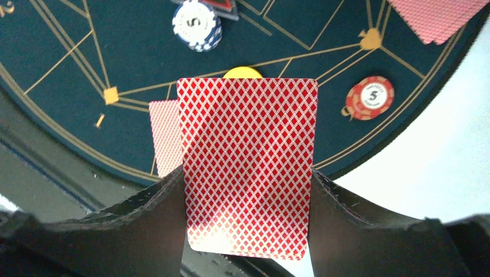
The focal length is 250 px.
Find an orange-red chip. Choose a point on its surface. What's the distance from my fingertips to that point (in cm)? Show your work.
Where the fingertips would meet: at (245, 168), depth ~ 14.9 cm
Orange-red chip: at (370, 98), depth ~ 25.7 cm
Forward = object depth - fingertip depth = 25.7 - 14.9 = 10.8 cm
Right of the fingertips ~ 12.8 cm
Down from the fingertips ~ -6.0 cm
Straight-line distance = sqrt(forward**2 + right**2 + down**2) = sqrt(10.8**2 + 12.8**2 + (-6.0)**2) = 17.8 cm
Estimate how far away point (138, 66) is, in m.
0.272
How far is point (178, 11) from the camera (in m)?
0.229
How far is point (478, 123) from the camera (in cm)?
26.9
